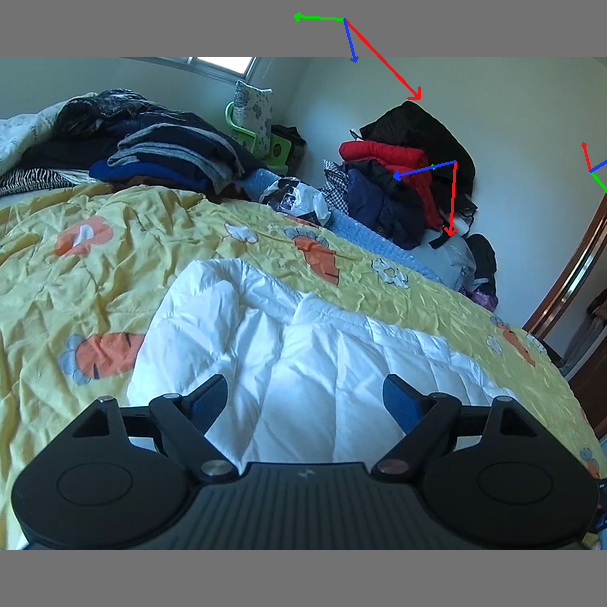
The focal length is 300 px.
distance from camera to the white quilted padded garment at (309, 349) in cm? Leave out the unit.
24.1
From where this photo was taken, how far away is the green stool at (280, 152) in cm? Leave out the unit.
205.6
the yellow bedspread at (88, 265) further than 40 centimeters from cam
No
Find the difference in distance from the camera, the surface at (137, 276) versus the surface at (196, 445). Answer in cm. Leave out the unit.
23.0
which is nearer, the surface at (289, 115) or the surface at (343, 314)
surface at (343, 314)
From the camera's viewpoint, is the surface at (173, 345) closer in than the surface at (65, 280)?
Yes
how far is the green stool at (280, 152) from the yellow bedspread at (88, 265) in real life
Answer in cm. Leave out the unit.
209.7
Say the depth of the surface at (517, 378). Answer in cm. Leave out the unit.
49.6
